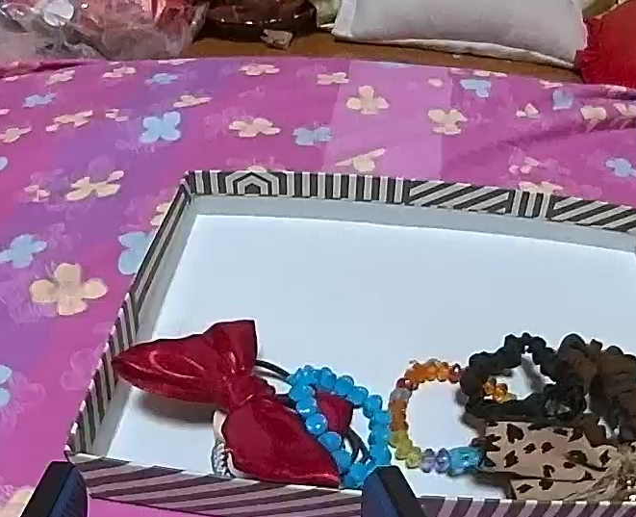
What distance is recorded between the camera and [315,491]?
0.21 m

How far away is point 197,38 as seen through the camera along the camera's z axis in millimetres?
878

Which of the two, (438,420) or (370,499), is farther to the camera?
(438,420)

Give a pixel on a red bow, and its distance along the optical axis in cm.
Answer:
[230, 387], 24.8 cm

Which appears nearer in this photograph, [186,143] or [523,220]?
[523,220]

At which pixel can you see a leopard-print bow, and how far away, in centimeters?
[615, 454], 23.5 centimeters

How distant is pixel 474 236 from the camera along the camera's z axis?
39.7cm

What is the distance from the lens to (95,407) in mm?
243

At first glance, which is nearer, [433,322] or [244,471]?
[244,471]

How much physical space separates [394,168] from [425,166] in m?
0.03

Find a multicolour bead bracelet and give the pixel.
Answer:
[408,406]

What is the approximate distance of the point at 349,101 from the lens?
0.58 metres

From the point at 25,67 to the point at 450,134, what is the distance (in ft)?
1.82

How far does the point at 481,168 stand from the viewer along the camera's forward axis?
1.554ft

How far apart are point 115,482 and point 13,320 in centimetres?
15.5

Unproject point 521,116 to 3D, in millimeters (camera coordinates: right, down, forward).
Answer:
(189, -132, 512)

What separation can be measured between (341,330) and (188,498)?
13.3cm

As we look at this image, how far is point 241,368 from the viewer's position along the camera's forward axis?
0.853ft

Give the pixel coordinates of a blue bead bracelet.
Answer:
[350,421]

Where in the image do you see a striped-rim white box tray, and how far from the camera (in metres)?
[422,190], 0.386 metres

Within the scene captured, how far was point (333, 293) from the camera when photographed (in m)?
0.35

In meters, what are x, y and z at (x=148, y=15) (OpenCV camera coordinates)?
(-0.233, -0.362, 0.793)
